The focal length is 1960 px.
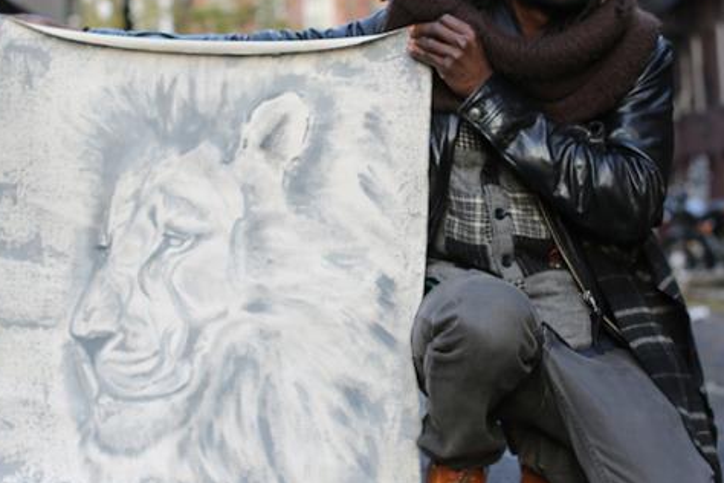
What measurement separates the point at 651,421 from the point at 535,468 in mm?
441

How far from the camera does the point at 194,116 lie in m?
4.91

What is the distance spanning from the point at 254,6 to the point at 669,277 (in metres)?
43.8

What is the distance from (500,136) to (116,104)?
1.02m

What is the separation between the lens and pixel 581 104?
4625 mm

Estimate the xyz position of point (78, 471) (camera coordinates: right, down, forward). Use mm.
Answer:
(-686, 557, 4775)

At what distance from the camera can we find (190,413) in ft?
15.6

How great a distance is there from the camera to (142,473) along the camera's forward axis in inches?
187

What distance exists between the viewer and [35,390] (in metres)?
4.84

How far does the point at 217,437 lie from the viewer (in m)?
4.72

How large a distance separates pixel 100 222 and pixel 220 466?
0.69 meters

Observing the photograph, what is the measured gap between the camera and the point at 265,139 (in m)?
4.87

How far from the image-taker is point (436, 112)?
479 centimetres

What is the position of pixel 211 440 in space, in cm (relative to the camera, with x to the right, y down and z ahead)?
(-36, 48, 472)

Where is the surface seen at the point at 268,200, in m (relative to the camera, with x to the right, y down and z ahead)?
(-0.23, -0.10, 4.85)

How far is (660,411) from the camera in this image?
14.7 ft

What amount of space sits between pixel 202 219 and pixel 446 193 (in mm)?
608

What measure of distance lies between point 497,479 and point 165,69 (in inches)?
74.7
